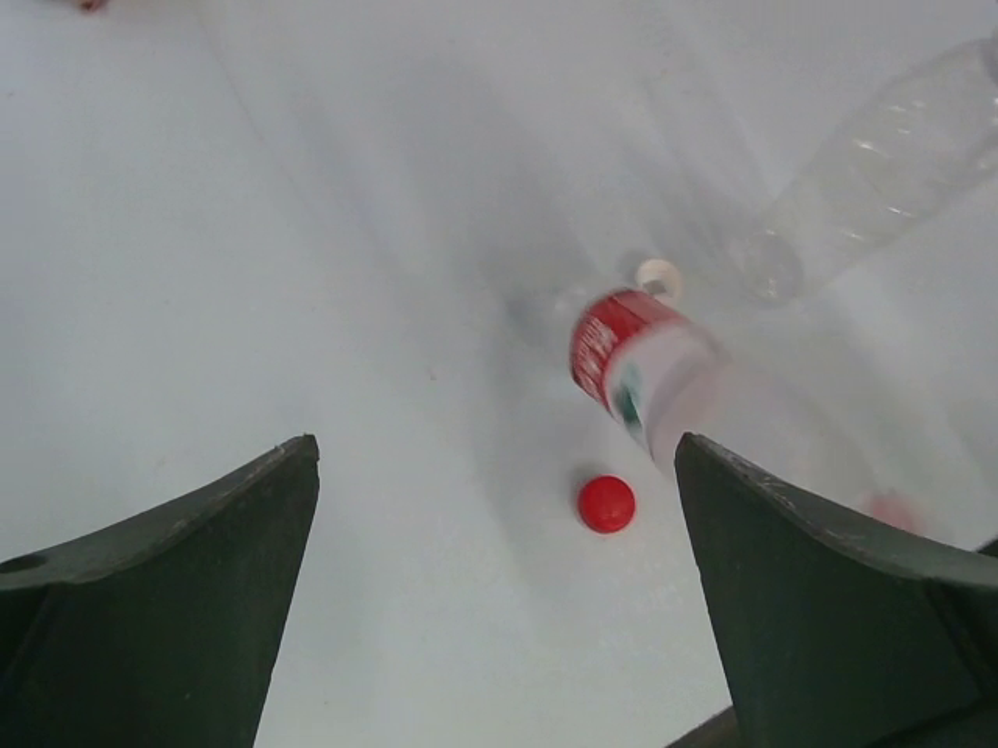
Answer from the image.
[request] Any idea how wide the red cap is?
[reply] For the red cap, the width is 1.3 inches.
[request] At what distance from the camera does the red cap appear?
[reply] The camera is separated from the red cap by 13.5 inches.
